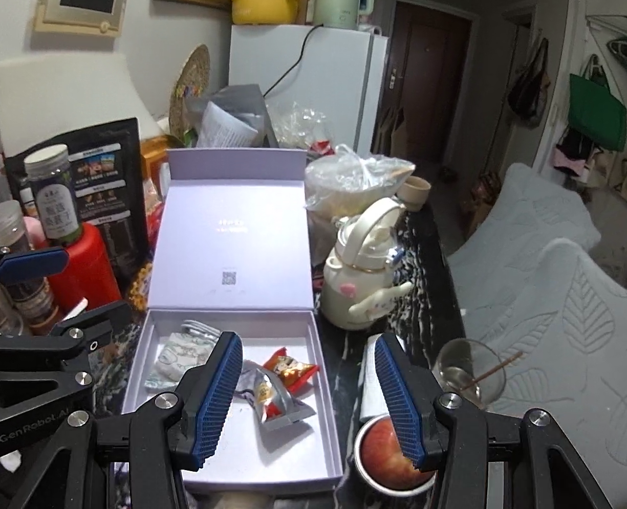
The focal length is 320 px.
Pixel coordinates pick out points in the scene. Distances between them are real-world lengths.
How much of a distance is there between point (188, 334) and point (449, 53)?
3.871 meters

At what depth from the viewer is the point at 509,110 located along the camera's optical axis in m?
2.195

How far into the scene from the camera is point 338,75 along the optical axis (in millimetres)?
872

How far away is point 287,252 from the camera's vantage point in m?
0.441

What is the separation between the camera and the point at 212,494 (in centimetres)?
23.5

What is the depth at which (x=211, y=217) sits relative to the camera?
0.449 meters

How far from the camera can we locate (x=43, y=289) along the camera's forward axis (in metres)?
0.272

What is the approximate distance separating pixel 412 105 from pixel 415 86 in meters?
0.242

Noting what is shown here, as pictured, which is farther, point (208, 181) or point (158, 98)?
point (158, 98)

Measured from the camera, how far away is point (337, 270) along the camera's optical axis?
0.406 m

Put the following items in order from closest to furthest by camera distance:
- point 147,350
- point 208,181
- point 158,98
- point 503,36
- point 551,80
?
point 147,350
point 208,181
point 158,98
point 551,80
point 503,36

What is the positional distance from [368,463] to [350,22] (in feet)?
3.560

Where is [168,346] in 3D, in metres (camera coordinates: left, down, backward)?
(0.177, 0.112, -0.346)

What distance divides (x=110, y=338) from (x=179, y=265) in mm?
288

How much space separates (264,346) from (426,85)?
3.739 meters

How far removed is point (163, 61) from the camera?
0.657m

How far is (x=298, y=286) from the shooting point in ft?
1.380

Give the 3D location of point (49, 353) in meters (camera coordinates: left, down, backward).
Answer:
(0.106, 0.040, -0.089)

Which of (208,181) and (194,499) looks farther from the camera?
(208,181)

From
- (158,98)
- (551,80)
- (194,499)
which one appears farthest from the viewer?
(551,80)

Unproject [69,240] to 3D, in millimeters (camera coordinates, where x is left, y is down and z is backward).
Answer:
(298, -18, -300)

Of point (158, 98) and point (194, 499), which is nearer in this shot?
point (194, 499)

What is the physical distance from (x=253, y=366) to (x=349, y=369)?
13.8cm
